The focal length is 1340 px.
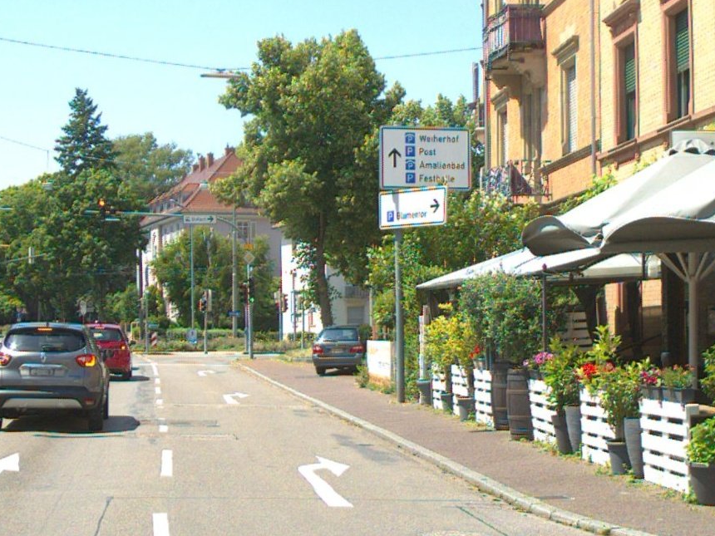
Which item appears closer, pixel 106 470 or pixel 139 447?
pixel 106 470

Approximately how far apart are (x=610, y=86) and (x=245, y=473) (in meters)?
14.3

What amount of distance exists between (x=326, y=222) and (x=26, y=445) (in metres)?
36.3

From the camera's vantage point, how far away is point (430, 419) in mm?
22424

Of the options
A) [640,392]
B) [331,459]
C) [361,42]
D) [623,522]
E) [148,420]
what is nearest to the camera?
[623,522]

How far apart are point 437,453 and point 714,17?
28.2ft

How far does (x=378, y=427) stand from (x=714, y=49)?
25.4 feet

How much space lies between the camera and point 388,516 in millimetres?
11391

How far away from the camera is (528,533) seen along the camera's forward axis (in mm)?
10552

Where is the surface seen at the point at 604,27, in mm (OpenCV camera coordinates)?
(4857, -4528, 26651)

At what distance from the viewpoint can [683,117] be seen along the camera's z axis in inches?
908

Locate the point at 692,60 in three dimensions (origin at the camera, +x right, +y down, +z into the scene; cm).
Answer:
(544, -321, 2188)

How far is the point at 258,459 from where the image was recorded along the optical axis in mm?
16069

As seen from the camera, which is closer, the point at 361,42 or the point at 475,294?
the point at 475,294

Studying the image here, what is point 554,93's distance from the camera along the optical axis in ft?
98.4

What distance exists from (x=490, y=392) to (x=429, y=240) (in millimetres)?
6161

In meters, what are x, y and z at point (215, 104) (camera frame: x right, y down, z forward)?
(-5.63, -6.22, 53.75)

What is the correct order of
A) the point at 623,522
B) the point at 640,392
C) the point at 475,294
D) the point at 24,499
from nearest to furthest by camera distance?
1. the point at 623,522
2. the point at 24,499
3. the point at 640,392
4. the point at 475,294

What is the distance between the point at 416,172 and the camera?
87.9ft

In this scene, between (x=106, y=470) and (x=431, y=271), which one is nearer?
(x=106, y=470)

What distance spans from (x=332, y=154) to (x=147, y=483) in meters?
39.3

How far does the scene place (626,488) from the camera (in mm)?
13211

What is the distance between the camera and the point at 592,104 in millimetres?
26922
